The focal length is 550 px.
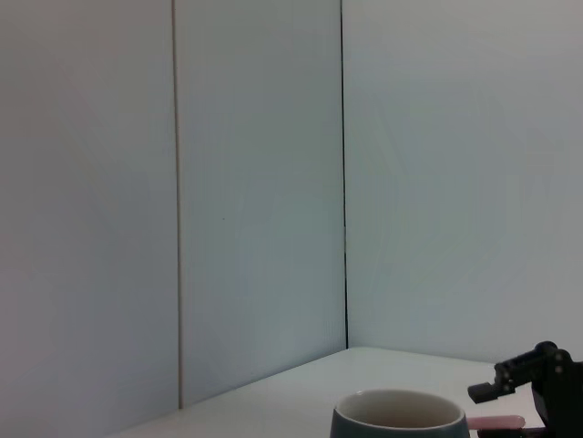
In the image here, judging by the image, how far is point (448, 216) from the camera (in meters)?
0.870

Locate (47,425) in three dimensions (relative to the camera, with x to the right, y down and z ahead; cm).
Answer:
(-21.9, 18.8, 51.6)

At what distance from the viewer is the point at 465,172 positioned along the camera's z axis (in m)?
0.852

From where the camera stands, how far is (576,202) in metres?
0.770

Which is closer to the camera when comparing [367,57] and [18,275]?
[18,275]

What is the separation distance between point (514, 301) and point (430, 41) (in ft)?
1.371

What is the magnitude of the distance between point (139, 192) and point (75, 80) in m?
0.129

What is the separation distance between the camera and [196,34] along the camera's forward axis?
2.192ft

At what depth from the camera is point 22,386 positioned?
49.7 cm

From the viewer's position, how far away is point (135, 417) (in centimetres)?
59.5

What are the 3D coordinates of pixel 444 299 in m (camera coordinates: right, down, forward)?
(0.251, 0.123, 0.878)

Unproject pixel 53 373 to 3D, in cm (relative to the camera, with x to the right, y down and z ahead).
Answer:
(-21.5, 14.1, 52.0)

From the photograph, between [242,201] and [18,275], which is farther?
[242,201]

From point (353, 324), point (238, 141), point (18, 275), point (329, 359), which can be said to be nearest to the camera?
point (18, 275)

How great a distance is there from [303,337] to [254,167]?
0.282m

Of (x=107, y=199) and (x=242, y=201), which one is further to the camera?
(x=242, y=201)

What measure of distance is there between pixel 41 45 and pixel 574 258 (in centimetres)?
70.5

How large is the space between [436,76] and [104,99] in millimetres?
531

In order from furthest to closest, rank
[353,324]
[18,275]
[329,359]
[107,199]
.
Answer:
[353,324] → [329,359] → [107,199] → [18,275]

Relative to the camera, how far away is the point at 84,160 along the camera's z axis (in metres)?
0.544

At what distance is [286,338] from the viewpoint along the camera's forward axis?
0.824 meters

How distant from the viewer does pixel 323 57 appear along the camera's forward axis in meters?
0.909

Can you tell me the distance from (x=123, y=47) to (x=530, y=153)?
0.568 meters
